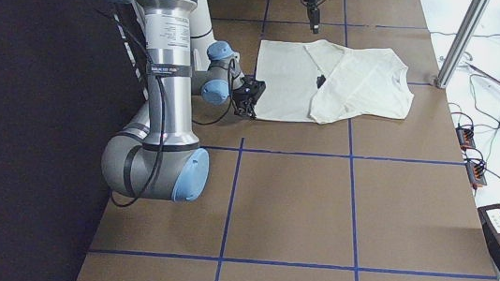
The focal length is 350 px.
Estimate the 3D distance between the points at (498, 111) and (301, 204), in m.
1.02
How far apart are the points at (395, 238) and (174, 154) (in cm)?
71.3
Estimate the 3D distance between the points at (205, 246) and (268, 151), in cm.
40.2
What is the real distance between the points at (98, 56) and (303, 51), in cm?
84.1
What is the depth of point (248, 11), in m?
1.76
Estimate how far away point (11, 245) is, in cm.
79.4
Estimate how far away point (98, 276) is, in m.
0.99
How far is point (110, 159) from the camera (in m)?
0.72
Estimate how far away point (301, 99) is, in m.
1.39
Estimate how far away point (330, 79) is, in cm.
145.5
